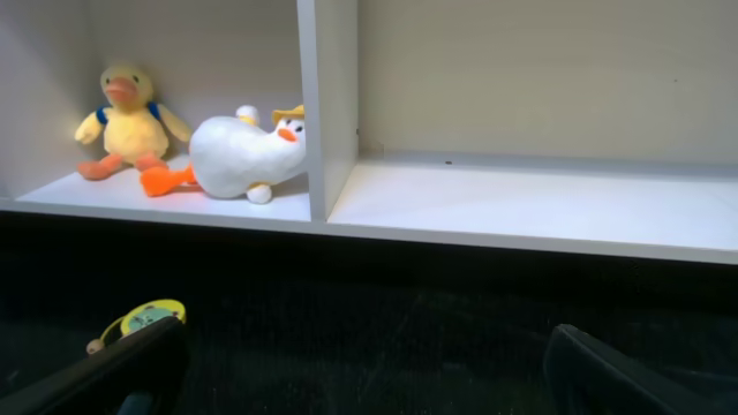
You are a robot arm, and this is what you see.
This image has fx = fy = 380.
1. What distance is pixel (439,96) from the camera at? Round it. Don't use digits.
forty-five centimetres
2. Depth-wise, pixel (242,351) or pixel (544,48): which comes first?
pixel (242,351)
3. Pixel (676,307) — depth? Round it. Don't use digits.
thirty-five centimetres
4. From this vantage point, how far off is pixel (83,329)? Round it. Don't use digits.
thirty-four centimetres
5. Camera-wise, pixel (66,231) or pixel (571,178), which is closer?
pixel (571,178)
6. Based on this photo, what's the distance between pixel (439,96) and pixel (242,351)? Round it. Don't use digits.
thirty-five centimetres
